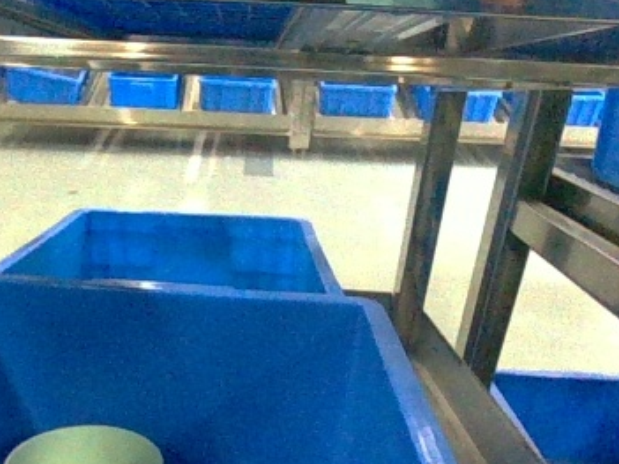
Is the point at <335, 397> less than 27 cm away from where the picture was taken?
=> No.
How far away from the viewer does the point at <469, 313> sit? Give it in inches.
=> It's about 40.1 in away.
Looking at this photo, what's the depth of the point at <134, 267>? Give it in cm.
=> I'd estimate 98.6 cm.
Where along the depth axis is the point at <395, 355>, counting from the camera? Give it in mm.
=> The depth is 481 mm.
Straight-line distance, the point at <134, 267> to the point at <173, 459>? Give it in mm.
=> ~444 mm
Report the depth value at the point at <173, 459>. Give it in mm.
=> It's 589 mm away.
